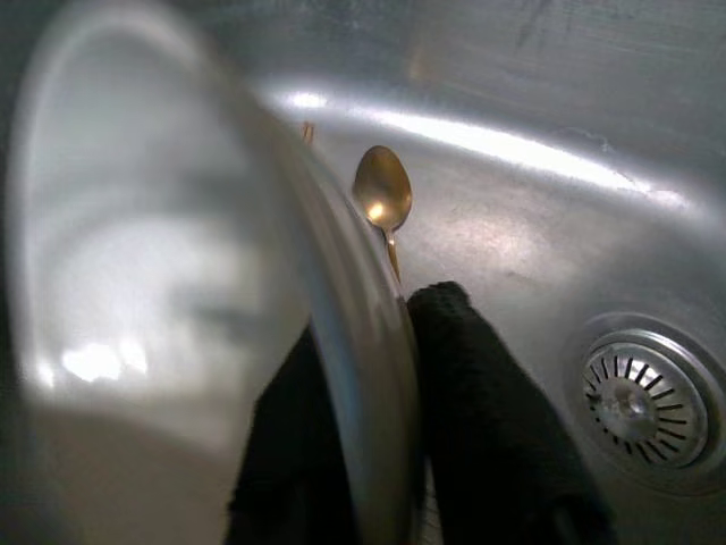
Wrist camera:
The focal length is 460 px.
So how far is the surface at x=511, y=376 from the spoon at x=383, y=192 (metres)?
0.257 metres.
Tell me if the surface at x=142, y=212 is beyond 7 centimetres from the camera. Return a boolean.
True
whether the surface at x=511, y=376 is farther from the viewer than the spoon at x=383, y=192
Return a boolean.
False
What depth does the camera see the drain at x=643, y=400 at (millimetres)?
275 millimetres.
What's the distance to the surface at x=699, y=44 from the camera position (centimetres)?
25.1 centimetres.
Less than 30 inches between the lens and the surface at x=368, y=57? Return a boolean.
True
